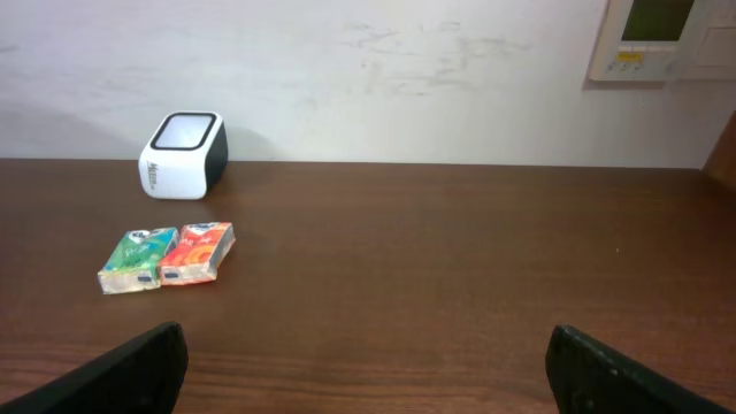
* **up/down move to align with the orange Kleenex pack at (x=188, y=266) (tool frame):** 5 in down
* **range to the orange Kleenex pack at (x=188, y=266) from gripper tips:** 12 in
